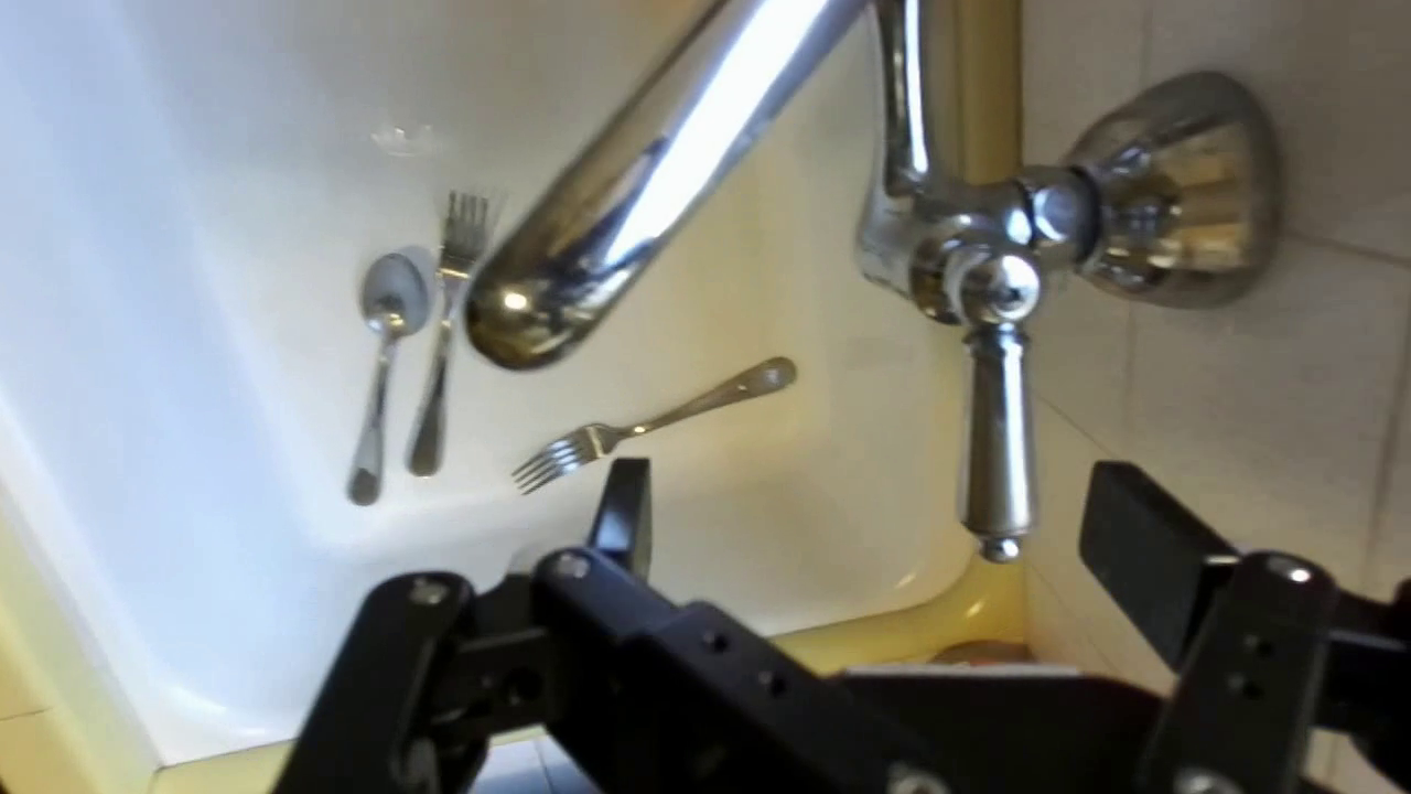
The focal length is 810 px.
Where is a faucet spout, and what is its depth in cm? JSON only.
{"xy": [649, 189], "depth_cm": 16.7}
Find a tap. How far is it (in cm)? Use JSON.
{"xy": [938, 231], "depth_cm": 20.5}
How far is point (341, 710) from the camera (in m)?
0.087
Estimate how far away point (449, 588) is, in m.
0.108
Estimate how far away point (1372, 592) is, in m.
0.216
